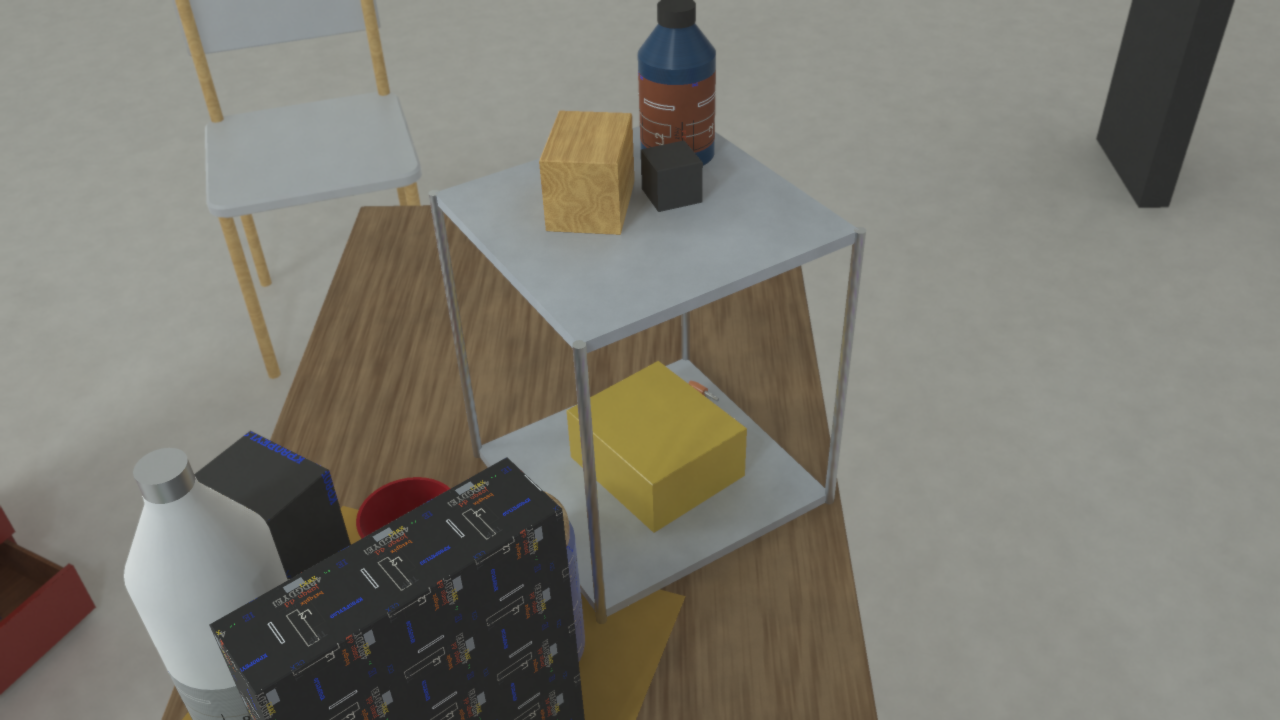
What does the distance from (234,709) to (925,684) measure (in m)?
1.416

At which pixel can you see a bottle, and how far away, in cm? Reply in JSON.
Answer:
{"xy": [195, 576], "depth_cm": 65.5}

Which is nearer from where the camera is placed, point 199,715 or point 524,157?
point 199,715

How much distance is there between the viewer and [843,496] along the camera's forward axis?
222.0 centimetres

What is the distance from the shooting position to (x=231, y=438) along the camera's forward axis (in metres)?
2.401

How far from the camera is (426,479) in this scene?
947 millimetres

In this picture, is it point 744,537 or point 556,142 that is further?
point 744,537

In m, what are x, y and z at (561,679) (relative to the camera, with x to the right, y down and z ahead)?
(-0.052, 0.212, 0.741)

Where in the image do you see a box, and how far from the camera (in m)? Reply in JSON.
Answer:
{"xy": [660, 445], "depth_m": 0.986}

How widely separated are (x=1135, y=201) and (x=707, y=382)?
2303mm

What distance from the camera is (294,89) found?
3701mm

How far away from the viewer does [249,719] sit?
73.2 cm

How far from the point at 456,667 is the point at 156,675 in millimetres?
1523

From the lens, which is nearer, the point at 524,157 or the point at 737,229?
the point at 737,229

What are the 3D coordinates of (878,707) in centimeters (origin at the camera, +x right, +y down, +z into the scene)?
(39.6, 57.7, 185.2)

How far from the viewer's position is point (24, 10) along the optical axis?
14.100 ft

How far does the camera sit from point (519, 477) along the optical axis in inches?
26.33

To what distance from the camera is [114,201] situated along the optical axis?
317.8 centimetres

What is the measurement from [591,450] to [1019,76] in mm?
3247
